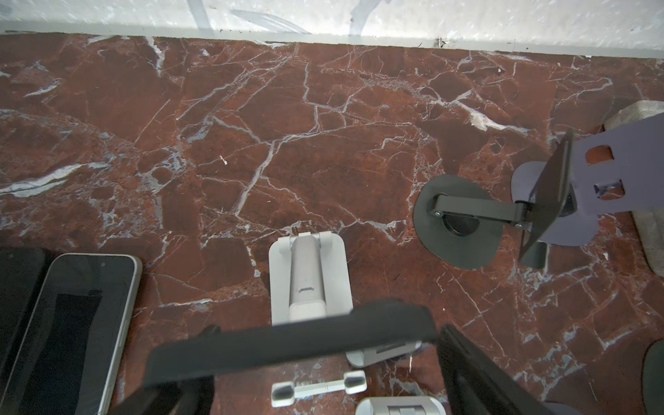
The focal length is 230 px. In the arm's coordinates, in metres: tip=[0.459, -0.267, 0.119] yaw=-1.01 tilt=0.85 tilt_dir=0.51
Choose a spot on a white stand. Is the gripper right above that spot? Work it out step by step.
White stand: at (309, 280)
Going straight down, the gripper lands at: (330, 337)
Offset right in the image ≈ -0.011 m
Offset up in the image ≈ 0.024 m
Image right, in the arm's axes = (cos(yaw), sin(yaw)) = (cos(-1.01), sin(-1.01)) = (0.532, -0.847)
Image up, in the arm's axes = (-sin(yaw), cos(yaw)) = (0.847, 0.532)
Move = offset right · image right + offset up · image up = -0.011 · (0.532, -0.847) + 0.024 · (0.847, 0.532) = (0.014, 0.022) m
New position = tip + move = (0.459, -0.267) + (0.014, 0.022) = (0.473, -0.245) m
Length of the move = √(0.014² + 0.022²) = 0.026 m
Lined up (within 0.02 m)? 0.026 ≥ 0.02, so no
